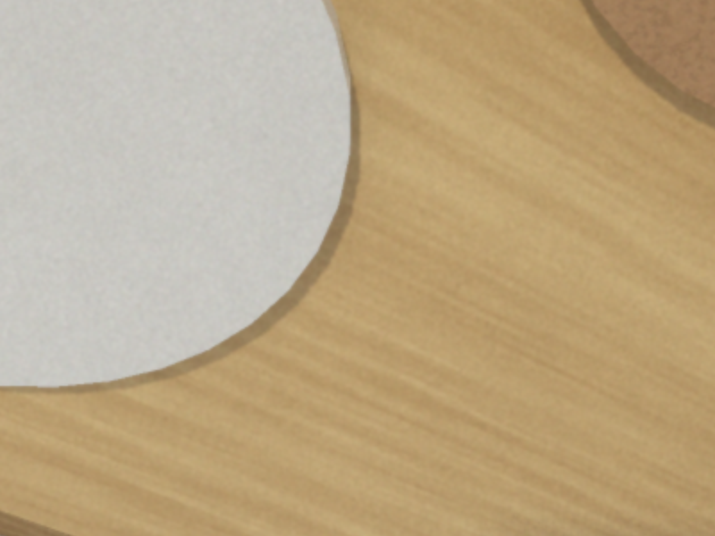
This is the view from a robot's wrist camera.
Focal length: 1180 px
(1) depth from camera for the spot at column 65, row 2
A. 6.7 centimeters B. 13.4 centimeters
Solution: B
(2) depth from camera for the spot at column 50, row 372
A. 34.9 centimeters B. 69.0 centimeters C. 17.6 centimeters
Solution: C
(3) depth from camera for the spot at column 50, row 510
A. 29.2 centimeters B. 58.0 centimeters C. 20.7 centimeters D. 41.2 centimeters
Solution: C
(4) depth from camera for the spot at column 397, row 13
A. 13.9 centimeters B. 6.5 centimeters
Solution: A
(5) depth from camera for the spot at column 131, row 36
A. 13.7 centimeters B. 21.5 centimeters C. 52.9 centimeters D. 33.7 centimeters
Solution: A
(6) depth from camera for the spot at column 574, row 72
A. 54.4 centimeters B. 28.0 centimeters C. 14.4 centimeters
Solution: C
